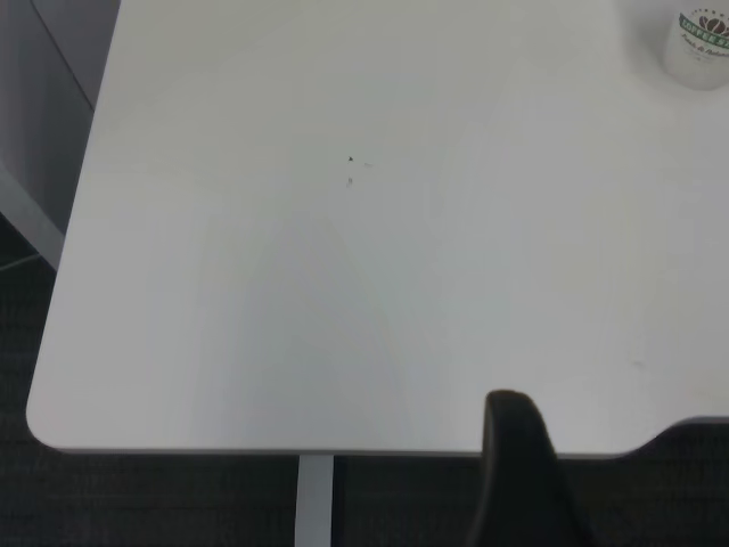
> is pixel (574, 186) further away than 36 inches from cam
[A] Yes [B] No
B
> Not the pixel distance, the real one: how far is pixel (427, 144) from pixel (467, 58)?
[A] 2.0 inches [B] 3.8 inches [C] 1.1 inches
B
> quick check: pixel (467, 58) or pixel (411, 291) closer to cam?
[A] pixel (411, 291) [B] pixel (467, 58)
A
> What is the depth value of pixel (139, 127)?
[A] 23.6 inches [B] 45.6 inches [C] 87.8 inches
A
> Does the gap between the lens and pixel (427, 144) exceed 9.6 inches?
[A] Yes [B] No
A
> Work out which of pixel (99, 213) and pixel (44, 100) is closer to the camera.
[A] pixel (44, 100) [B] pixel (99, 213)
B
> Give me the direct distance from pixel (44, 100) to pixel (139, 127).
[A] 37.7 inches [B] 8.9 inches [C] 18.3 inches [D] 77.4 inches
C
